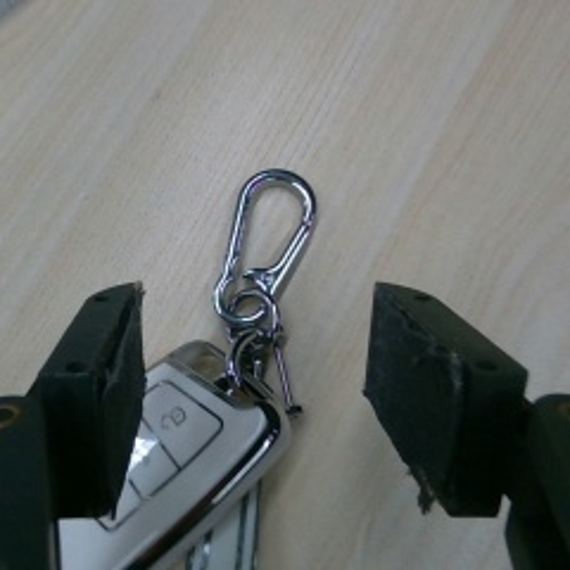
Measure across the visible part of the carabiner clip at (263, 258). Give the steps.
Actual span ≈ 4.5 cm
Opposite edges: (246, 325), (286, 171)
Apparent span = sqrt((286 - 246)^2 + (325 - 171)^2) = 159 px
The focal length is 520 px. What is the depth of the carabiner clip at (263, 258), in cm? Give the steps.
Distance from the camera = focal length * actual span / apparent span = 520 * 4.5 / 159 = 14.7 cm
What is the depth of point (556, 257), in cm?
13.5
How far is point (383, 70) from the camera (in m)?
0.15
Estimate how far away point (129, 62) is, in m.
0.16
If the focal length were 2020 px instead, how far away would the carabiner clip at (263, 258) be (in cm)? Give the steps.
Distance from the camera = focal length * actual span / apparent span = 2020 * 4.5 / 159 = 57.2 cm
